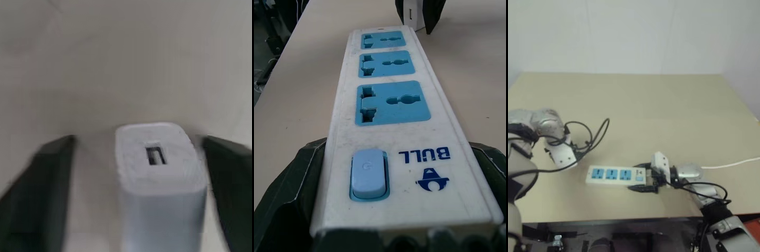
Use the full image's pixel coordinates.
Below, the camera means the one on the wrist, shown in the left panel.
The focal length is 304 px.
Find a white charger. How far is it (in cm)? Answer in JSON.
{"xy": [160, 198], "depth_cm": 7.6}
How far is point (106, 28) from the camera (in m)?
0.087
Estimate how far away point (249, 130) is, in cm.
10.5
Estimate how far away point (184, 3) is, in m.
0.085
